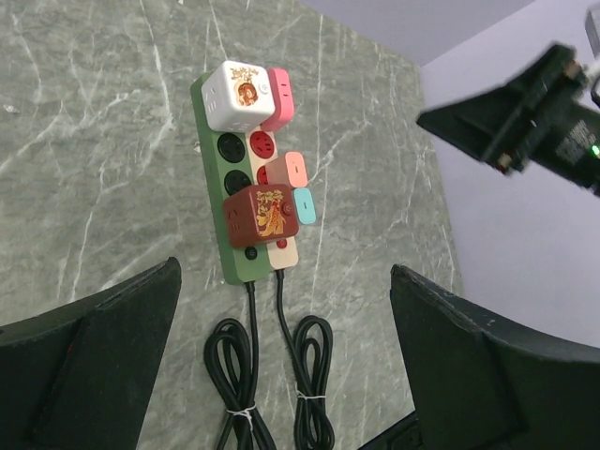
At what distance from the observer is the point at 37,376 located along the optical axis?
2.75 inches

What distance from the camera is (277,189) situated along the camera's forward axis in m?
0.383

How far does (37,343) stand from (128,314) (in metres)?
0.036

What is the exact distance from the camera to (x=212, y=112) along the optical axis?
39.8 centimetres

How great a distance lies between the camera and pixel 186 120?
431 mm

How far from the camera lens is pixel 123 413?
0.339ft

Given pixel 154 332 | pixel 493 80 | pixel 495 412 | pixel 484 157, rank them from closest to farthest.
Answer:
1. pixel 495 412
2. pixel 154 332
3. pixel 484 157
4. pixel 493 80

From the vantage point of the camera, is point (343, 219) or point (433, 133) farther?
point (343, 219)

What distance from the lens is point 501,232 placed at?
30.16 inches

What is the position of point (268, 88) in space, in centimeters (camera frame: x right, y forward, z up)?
(-3.3, 40.1, 15.2)

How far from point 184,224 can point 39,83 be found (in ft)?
0.609

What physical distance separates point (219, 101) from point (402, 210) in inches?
17.15

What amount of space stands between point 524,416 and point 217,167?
0.387 m

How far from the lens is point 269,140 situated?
0.469 metres

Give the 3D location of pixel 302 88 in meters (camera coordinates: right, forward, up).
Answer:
(0.006, 0.579, 0.219)

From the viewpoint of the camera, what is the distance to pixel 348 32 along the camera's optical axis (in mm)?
698

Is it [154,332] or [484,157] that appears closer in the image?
[154,332]

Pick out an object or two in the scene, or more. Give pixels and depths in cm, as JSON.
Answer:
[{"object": "dark red cube plug", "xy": [260, 214], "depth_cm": 36.1}, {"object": "white cube plug", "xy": [239, 94], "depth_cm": 37.5}]
